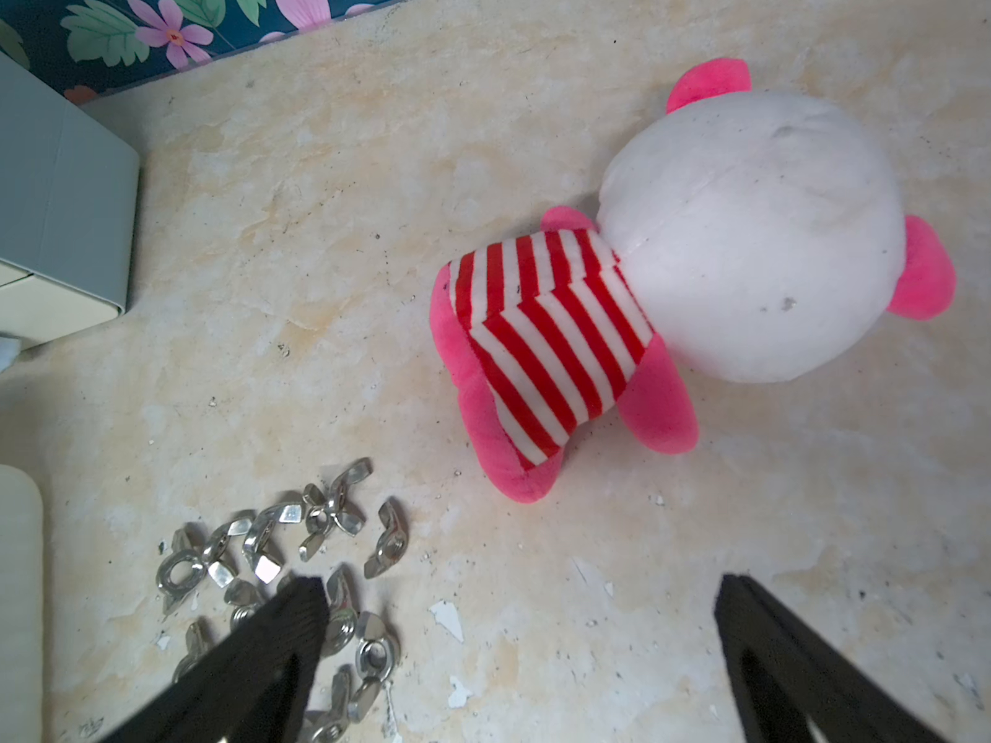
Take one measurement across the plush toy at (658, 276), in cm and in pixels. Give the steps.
True size ≈ 16.6 cm
Opposite edges: (457, 386), (883, 154)
Size in pixels = √((883 − 457)² + (386 − 154)²) = 485 px
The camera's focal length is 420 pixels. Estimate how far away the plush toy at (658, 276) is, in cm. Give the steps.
Depth = focal length × true size / size in pixels = 420 × 16.6 / 485 = 14.4 cm
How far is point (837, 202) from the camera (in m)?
0.135
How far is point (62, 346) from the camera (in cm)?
30.0
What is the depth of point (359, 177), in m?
0.283
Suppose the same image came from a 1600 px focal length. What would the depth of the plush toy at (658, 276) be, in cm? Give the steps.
Depth = focal length × true size / size in pixels = 1600 × 16.6 / 485 = 54.8 cm
